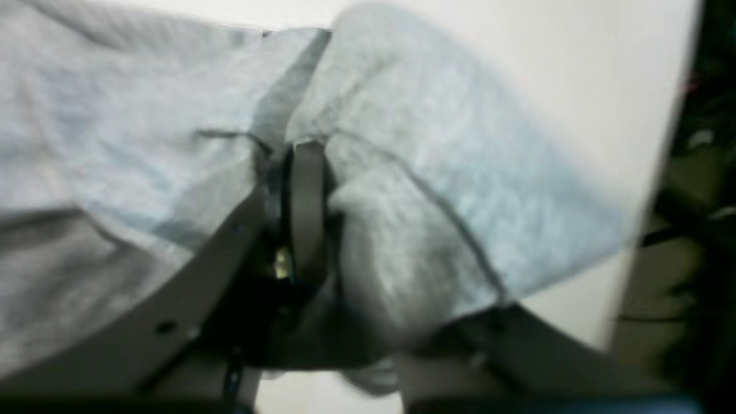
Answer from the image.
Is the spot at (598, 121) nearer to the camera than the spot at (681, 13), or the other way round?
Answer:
The spot at (598, 121).
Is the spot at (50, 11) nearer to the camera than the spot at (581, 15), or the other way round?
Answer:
The spot at (50, 11).
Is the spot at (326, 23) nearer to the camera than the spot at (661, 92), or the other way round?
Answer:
The spot at (326, 23).
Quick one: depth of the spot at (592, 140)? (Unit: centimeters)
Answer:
39.1 cm.
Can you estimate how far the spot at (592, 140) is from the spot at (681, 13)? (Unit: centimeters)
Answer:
23.7 cm.
